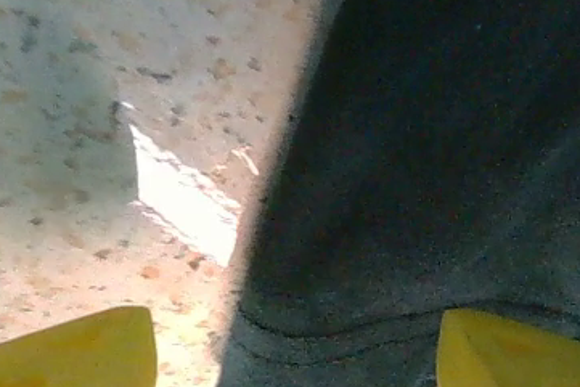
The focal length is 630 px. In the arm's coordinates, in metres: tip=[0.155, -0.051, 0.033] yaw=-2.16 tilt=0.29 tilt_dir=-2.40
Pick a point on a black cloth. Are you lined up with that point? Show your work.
Black cloth: at (547, 134)
Spot straight below the gripper: (257, 229)
Offset right in the image ~ 0.055 m
Offset up in the image ~ 0.013 m
Image right, in the arm's axes = (cos(yaw), sin(yaw)) = (cos(-2.16), sin(-2.16)) = (-0.556, -0.831)
Image up, in the arm's axes = (-sin(yaw), cos(yaw)) = (0.831, -0.556)
Move = offset right * image right + offset up * image up = 0.055 * (-0.556, -0.831) + 0.013 * (0.831, -0.556) = (-0.020, -0.053) m
Target = tip + move = (0.155, -0.051) + (-0.020, -0.053) = (0.135, -0.104) m
Distance to move = sqrt((-0.020)**2 + (-0.053)**2) = 0.057 m
Lined up (within 0.02 m)? 0.057 >= 0.02, so no
